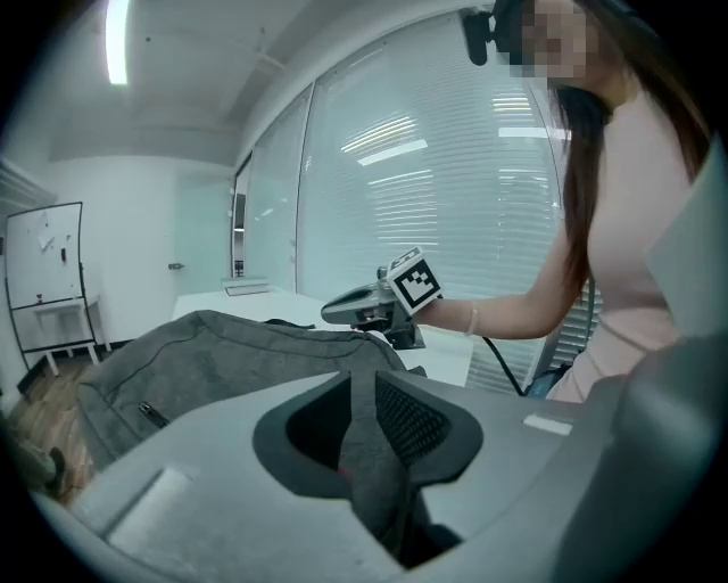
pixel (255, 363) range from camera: 0.23 m
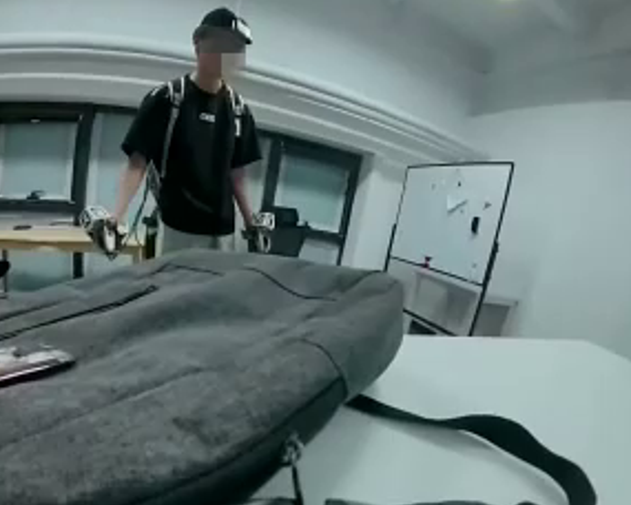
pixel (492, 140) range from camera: 3.26 m
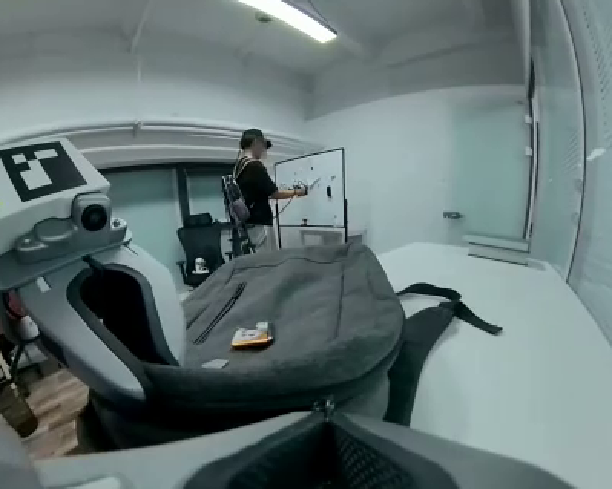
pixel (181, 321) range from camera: 0.13 m
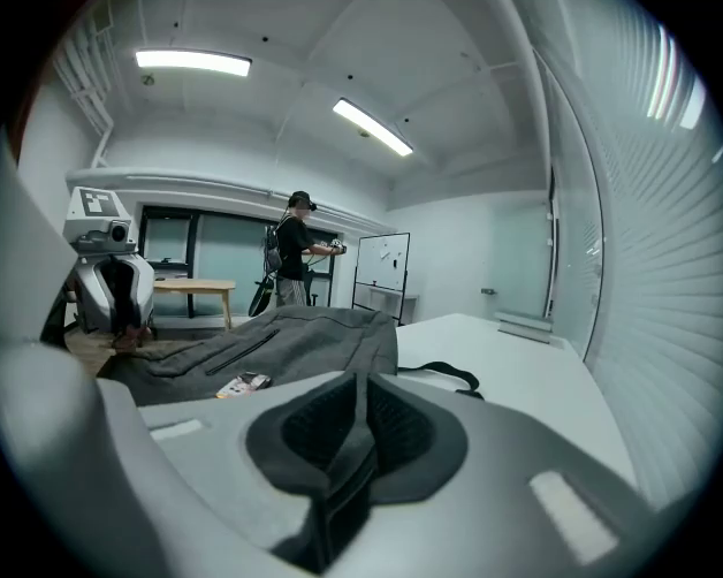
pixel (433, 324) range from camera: 0.68 m
